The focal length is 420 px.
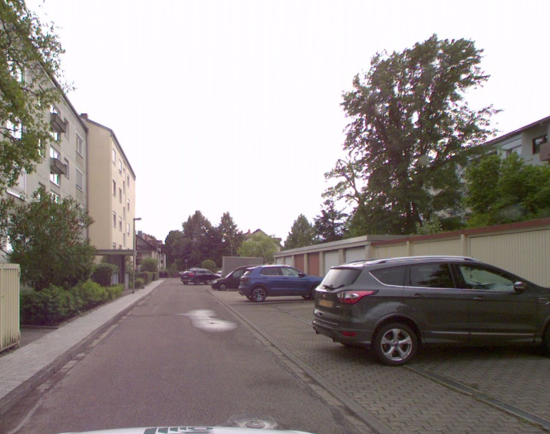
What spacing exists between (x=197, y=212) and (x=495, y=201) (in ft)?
181

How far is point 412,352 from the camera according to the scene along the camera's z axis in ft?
23.6

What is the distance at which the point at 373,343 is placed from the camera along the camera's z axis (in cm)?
708

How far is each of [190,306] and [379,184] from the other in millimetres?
25994

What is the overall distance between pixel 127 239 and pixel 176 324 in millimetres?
35464

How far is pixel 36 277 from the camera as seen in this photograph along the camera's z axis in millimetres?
10158

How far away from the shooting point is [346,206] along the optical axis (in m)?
43.5

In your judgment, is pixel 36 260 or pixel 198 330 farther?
pixel 36 260

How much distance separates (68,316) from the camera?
10.9 meters

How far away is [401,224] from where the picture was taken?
123 ft

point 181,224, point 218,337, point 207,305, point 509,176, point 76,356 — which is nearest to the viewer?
point 76,356

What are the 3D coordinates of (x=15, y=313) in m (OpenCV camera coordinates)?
(-4.73, 1.71, 6.78)

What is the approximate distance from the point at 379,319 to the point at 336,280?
3.11 ft

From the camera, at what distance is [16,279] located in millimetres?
6895

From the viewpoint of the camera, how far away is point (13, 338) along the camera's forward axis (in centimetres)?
664

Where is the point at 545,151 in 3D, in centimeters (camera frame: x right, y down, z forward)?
(1902, -440, 3775)

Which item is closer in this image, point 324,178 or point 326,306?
point 326,306

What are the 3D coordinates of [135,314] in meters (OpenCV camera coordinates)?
(-4.81, 3.29, 13.76)

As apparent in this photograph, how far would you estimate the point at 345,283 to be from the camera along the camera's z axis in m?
7.47

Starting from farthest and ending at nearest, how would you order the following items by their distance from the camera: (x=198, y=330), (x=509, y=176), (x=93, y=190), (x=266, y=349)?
1. (x=93, y=190)
2. (x=509, y=176)
3. (x=198, y=330)
4. (x=266, y=349)

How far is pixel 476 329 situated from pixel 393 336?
128cm

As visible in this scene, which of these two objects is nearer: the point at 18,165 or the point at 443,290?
the point at 18,165

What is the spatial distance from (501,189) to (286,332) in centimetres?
1308
